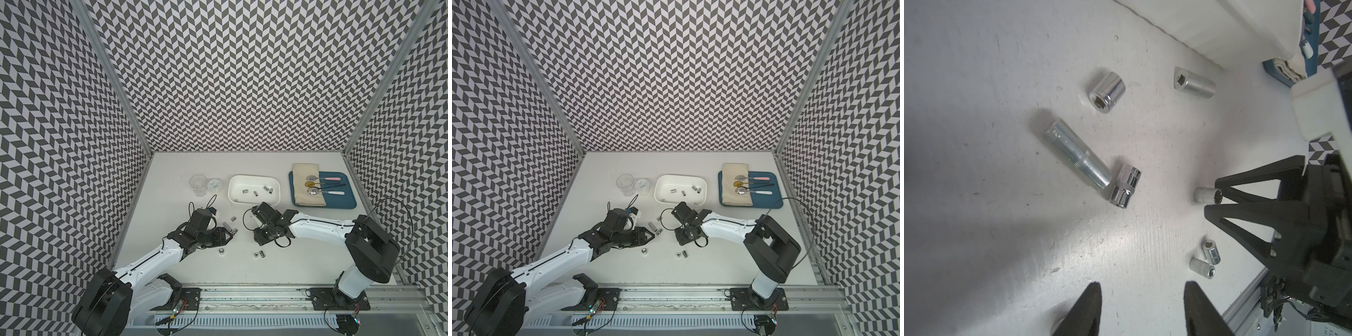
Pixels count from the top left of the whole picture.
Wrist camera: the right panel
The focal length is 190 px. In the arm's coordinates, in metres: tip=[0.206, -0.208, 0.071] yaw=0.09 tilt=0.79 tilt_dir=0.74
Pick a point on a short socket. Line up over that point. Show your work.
Short socket: pixel (1125, 186)
Going straight down, the gripper lands at: (1083, 249)
Error right in the image ≈ 0.025 m
Error up in the image ≈ 0.042 m
Image right, in the arm's axes = (cos(yaw), sin(yaw)) = (cos(0.09), sin(0.09)) = (0.996, 0.090)
Image up, in the arm's axes = (-sin(yaw), cos(yaw)) = (-0.090, 0.996)
Move = error right × image right + error up × image up = 0.025 × (0.996, 0.090) + 0.042 × (-0.090, 0.996) = (0.021, 0.044) m
Goal = tip + move = (0.206, -0.208) + (0.021, 0.044) = (0.227, -0.164) m
Distance to move = √(0.021² + 0.044²) = 0.049 m
Lined up before the move (within 0.02 m)? 0.049 ≥ 0.02, so no
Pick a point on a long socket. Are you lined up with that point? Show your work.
Long socket: pixel (1076, 159)
Going straight down, the gripper lands at: (1083, 249)
Error right in the image ≈ -0.012 m
Error up in the image ≈ 0.060 m
Image right, in the arm's axes = (cos(yaw), sin(yaw)) = (cos(0.09), sin(0.09)) = (0.996, 0.090)
Image up, in the arm's axes = (-sin(yaw), cos(yaw)) = (-0.090, 0.996)
Move = error right × image right + error up × image up = -0.012 × (0.996, 0.090) + 0.060 × (-0.090, 0.996) = (-0.017, 0.059) m
Goal = tip + move = (0.206, -0.208) + (-0.017, 0.059) = (0.189, -0.149) m
Distance to move = √((-0.017)² + 0.059²) = 0.061 m
Lined up (within 0.02 m)? 0.061 ≥ 0.02, so no
